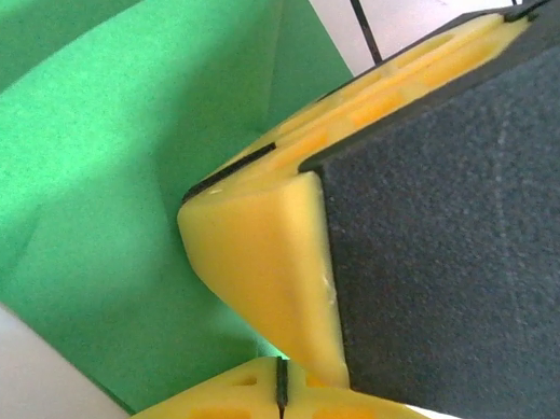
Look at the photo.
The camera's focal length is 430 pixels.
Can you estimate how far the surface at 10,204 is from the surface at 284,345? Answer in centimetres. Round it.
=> Estimated: 5 centimetres.
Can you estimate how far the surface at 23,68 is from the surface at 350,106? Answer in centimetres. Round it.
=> Estimated: 6 centimetres.
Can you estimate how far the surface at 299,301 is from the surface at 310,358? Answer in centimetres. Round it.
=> Estimated: 1 centimetre.
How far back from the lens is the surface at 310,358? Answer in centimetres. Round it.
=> About 6 centimetres from the camera.
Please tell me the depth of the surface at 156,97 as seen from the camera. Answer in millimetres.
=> The surface at 156,97 sits about 87 millimetres away.
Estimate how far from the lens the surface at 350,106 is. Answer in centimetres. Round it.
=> 7 centimetres, roughly.
